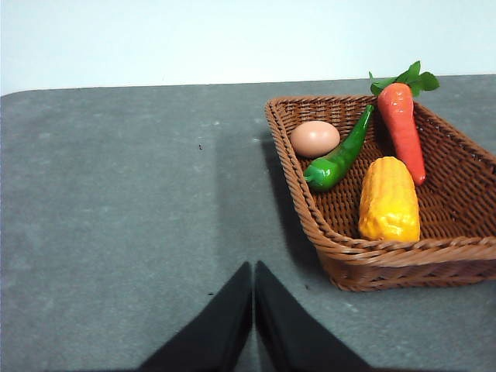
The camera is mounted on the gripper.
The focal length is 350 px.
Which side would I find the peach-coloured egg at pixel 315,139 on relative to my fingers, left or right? right
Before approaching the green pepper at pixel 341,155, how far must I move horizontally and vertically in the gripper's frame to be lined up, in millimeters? right by 93, then down by 31
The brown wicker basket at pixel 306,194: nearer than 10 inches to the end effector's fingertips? yes
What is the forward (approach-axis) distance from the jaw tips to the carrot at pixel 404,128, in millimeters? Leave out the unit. 303
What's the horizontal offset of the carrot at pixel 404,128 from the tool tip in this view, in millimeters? right by 174
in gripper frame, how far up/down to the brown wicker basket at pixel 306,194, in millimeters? down by 30
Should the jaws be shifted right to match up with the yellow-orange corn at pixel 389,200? yes
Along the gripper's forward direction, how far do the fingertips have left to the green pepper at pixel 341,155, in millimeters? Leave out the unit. 263
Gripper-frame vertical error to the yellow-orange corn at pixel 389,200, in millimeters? down by 36
